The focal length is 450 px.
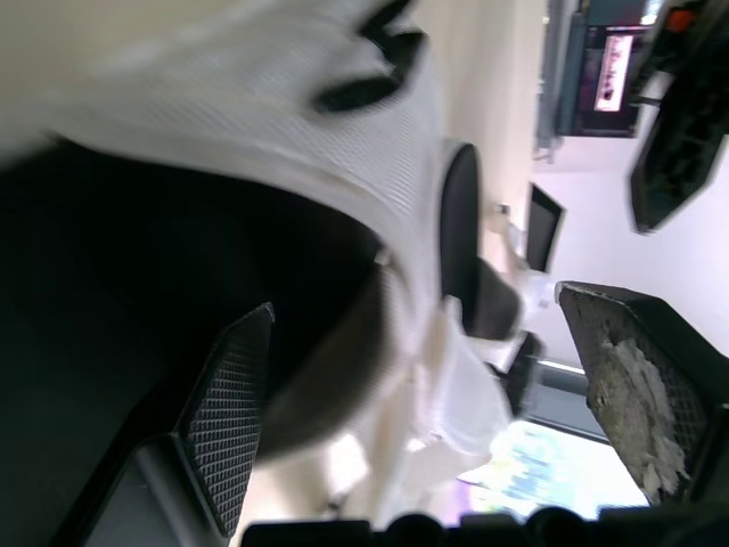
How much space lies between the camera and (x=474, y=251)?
315mm

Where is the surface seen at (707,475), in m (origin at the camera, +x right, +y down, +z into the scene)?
(0.048, 0.027, 0.061)

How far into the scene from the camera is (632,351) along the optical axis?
7.2 centimetres

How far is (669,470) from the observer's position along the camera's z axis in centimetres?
6.6

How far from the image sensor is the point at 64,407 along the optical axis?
0.257ft

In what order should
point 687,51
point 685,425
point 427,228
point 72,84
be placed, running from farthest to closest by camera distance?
1. point 687,51
2. point 427,228
3. point 72,84
4. point 685,425

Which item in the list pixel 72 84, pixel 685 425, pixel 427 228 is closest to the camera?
pixel 685 425

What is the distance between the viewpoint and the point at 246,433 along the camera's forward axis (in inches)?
3.27

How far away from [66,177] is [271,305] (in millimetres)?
46

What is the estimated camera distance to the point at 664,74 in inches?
7.92

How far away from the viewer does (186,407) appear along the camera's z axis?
63mm

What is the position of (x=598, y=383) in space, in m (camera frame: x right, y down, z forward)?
(0.045, 0.019, 0.083)

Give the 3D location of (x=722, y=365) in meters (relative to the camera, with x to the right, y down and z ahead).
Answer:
(0.052, 0.012, 0.063)

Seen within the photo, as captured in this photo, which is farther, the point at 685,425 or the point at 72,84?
the point at 72,84

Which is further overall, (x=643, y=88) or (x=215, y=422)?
(x=643, y=88)

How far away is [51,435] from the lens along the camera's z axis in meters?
0.080

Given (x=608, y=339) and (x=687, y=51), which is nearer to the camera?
(x=608, y=339)

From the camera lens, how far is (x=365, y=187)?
8.9 cm

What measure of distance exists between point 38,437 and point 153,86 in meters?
0.068

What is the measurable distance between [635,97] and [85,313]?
0.246m

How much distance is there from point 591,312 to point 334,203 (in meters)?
0.055

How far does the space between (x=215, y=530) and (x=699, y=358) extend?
0.077 metres

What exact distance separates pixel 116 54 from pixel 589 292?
0.359 feet
